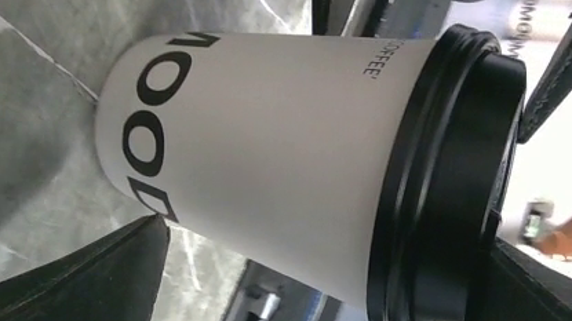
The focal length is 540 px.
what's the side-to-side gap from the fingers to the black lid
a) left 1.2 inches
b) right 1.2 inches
b)
